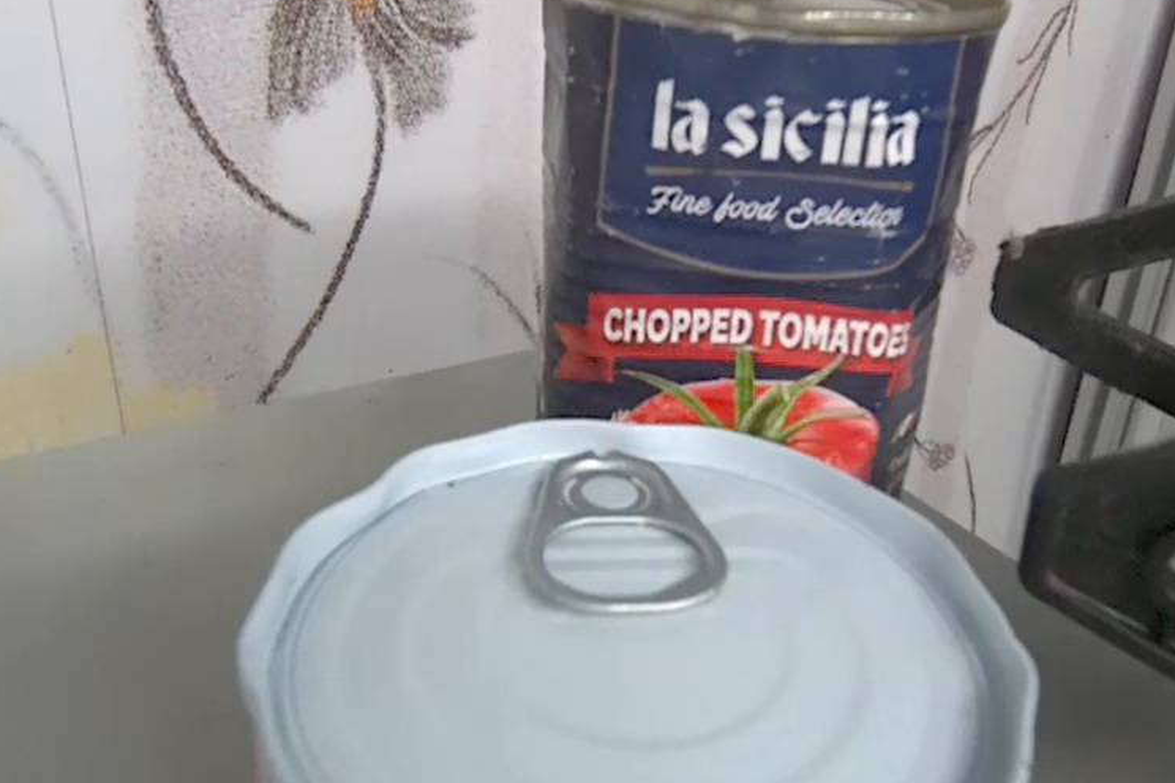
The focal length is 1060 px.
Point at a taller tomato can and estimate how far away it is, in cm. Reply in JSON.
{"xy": [763, 90], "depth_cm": 14.5}
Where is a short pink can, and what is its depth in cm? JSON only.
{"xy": [637, 682], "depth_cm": 9.8}
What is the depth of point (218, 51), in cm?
33.9
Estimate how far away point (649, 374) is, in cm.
16.6
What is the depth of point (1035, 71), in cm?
58.3
